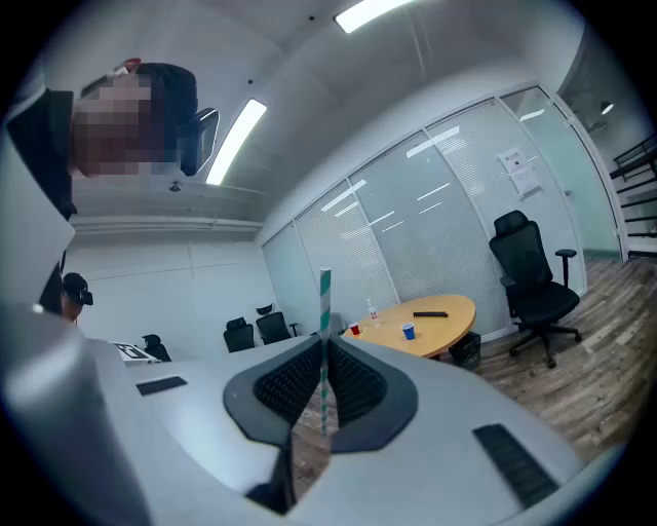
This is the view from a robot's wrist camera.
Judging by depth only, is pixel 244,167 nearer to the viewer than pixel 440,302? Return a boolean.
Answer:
false
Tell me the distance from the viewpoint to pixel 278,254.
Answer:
roughly 2.80 meters
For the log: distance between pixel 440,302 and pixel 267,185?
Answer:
roughly 3.34 meters
